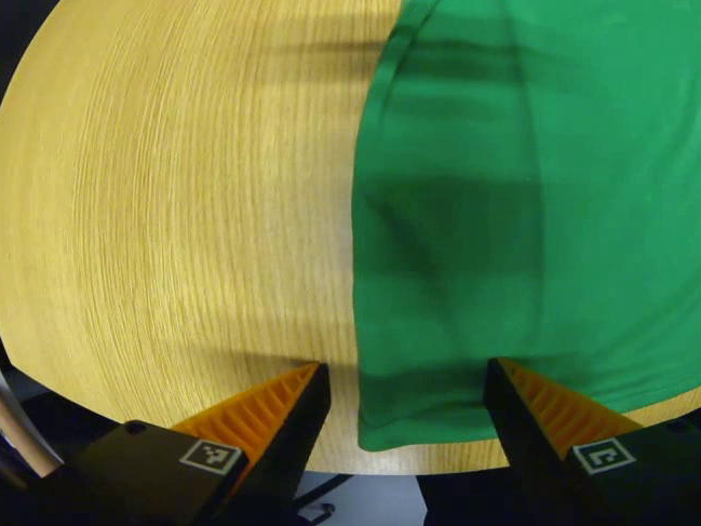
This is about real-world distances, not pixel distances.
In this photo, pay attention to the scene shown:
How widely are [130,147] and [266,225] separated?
117 mm

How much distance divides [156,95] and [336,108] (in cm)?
12.4

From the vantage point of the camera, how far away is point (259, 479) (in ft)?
0.262

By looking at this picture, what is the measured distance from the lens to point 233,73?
0.525 ft

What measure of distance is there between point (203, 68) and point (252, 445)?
0.698 ft

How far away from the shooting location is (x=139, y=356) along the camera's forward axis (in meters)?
0.197

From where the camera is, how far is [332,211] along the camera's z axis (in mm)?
163

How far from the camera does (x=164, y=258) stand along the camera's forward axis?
0.180 metres

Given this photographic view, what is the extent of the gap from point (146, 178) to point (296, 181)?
9.9cm

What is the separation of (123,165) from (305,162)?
12.7cm

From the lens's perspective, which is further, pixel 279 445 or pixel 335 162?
pixel 335 162

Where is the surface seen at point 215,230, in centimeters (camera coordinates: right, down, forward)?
(-7.2, -1.8, 17.3)

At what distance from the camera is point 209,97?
164 mm

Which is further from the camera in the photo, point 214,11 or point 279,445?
point 214,11

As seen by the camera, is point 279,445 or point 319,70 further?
point 319,70

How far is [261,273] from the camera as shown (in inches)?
6.80

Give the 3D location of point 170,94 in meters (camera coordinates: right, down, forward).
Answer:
(-0.117, -0.110, 0.167)

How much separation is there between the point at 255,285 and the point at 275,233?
0.032 m

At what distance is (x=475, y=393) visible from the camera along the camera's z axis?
166 millimetres

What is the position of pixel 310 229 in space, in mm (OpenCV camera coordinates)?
(-20, -18, 166)

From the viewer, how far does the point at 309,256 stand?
168 mm
